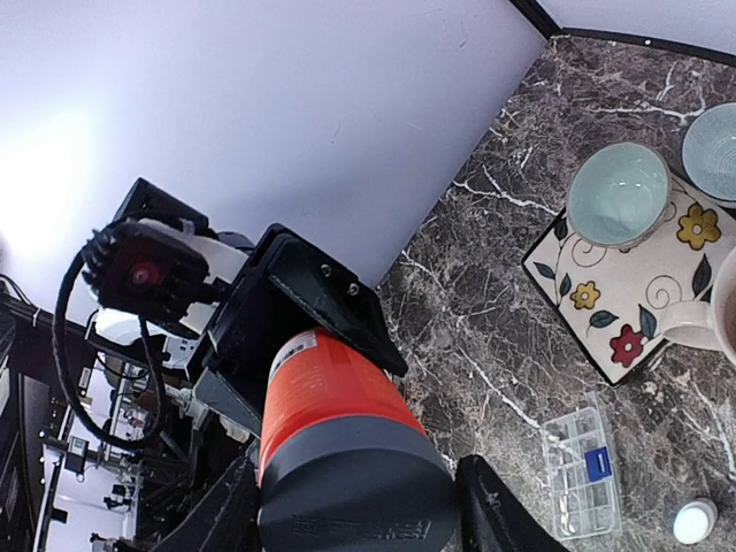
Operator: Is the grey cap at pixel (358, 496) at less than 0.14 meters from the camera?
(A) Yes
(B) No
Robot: A
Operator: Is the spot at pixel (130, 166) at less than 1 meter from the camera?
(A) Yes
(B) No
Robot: A
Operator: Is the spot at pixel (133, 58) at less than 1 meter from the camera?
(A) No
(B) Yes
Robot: B
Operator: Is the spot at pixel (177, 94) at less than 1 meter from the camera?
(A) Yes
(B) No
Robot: A
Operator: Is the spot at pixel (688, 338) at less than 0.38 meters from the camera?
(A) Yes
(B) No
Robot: A
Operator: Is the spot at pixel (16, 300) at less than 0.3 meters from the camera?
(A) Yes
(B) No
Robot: B
